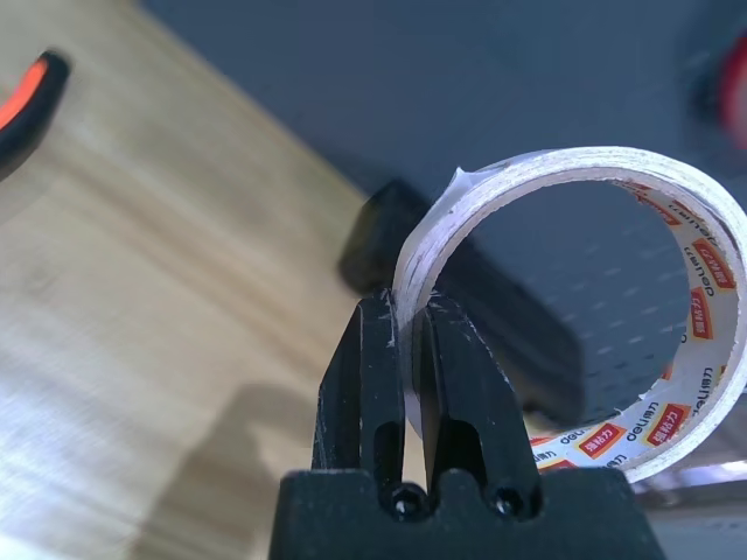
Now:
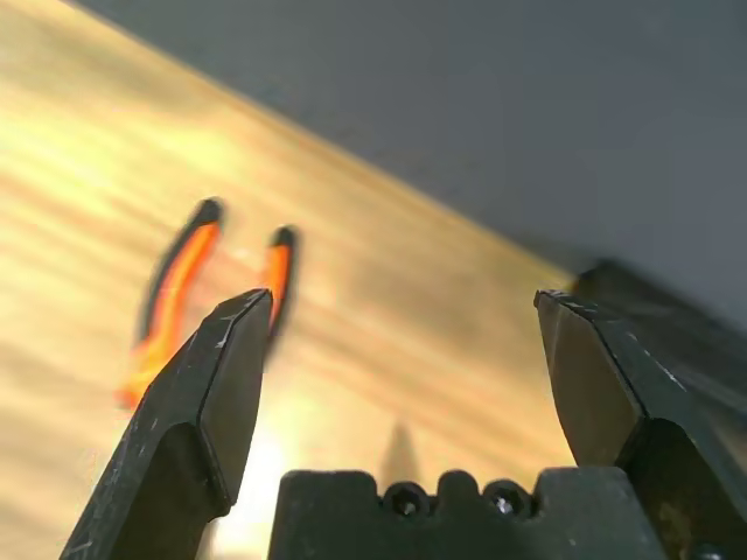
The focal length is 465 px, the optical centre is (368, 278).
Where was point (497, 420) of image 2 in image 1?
[272, 297]
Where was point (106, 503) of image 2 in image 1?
on the gripper
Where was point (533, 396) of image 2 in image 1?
[312, 284]
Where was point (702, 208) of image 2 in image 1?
[472, 135]
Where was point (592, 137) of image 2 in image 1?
[392, 44]
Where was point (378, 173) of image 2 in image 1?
[186, 47]
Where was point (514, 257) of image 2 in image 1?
[315, 166]
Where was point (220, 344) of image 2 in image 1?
on the gripper
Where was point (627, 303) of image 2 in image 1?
[406, 213]
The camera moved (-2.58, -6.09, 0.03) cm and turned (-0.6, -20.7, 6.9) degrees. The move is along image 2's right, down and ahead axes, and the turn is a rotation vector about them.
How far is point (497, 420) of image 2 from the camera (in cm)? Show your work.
Match in image 1: (272, 297)
Lens distortion: small
Corrected for the turn = (272, 297) rotated by (0.6, 20.7, -6.9) degrees = (444, 293)
Parallax in y = 293 - 420 = -127 px
Pixels from centre = 293 - 278 = 15 px
Depth = (focal length × move down - pixels from centre × move ahead) / parallax = (465 × (-6.09) - 15 × 0.03) / (-127) = (-2831.85 - 0.45) / (-127) = -2832.3 / (-127) = 22.3 cm
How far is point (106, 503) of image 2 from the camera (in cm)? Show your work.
Match in image 1: it moves with the camera, so can't triangulate
Estimated depth ≈ 6.3 cm
